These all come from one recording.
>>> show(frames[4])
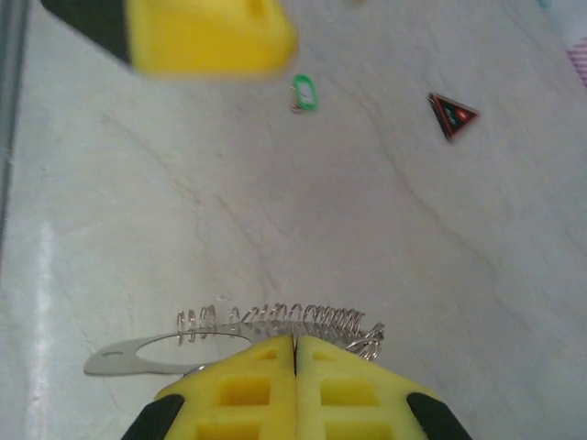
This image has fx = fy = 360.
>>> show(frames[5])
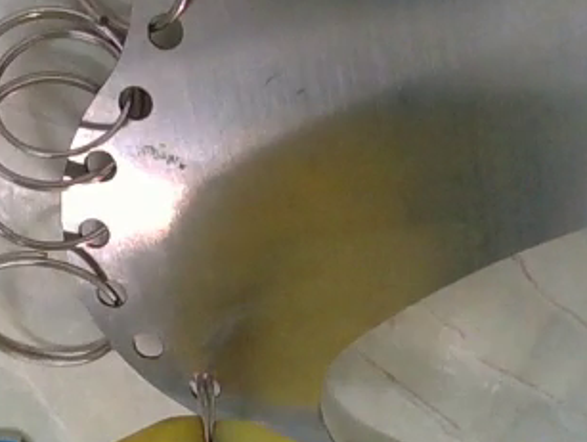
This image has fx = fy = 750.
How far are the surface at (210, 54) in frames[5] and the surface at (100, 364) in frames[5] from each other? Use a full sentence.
The straight-line distance between the surface at (210, 54) in frames[5] and the surface at (100, 364) in frames[5] is 50 mm.
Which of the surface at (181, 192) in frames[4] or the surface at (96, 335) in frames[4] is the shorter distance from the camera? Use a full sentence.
Weighing the surface at (181, 192) in frames[4] against the surface at (96, 335) in frames[4] for camera distance, the nearer is the surface at (96, 335) in frames[4].
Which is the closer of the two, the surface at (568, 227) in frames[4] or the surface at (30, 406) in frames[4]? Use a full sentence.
Of the surface at (30, 406) in frames[4] and the surface at (568, 227) in frames[4], the one nearer the lens is the surface at (30, 406) in frames[4].
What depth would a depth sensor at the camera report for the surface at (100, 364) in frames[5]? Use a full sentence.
Seen from the camera, the surface at (100, 364) in frames[5] lies at a depth of 111 mm.
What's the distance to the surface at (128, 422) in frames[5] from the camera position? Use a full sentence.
The range from the camera to the surface at (128, 422) in frames[5] is 114 mm.
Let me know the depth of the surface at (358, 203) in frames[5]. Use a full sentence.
Seen from the camera, the surface at (358, 203) in frames[5] lies at a depth of 96 mm.
